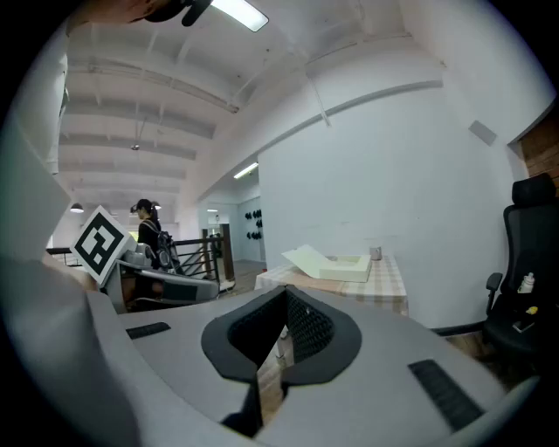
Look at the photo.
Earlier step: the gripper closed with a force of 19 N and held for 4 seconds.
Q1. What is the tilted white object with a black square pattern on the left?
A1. It is a white card or plate with a black square fiducial-style marker on it.

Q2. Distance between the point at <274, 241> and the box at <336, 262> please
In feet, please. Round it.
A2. 3 ft

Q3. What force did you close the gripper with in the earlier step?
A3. I closed the gripper with a force of 19 N.

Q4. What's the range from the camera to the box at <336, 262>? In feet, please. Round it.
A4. 3 ft

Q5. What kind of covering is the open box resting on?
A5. A checkered tablecloth

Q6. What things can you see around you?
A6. I can see an open pale box and a small container on a table, a black office chair, a person in dark clothes, a patterned marker, a railing and ceiling lights.

